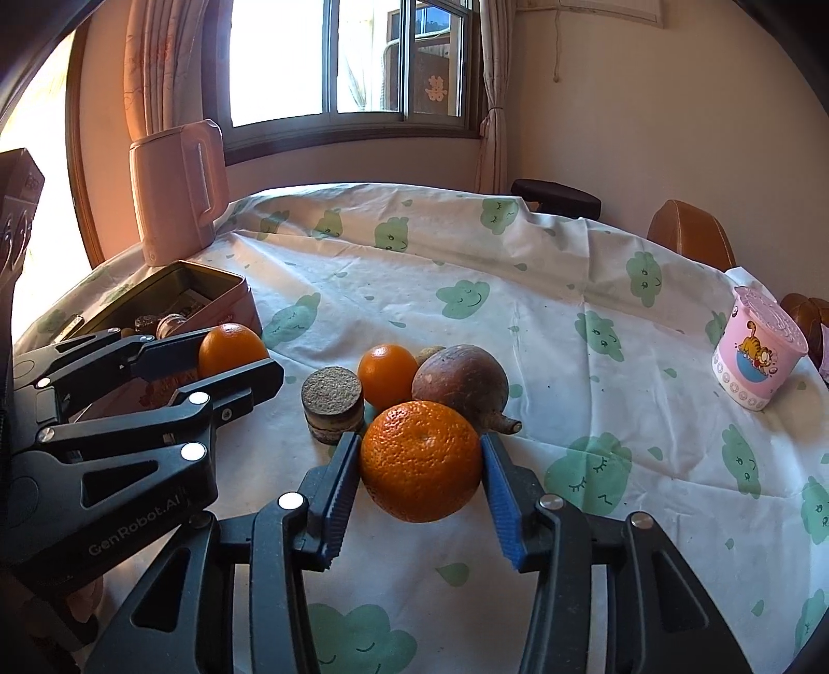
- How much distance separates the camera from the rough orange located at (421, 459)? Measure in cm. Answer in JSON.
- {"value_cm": 10.0}
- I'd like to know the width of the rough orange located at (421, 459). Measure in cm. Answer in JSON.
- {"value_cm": 4.2}
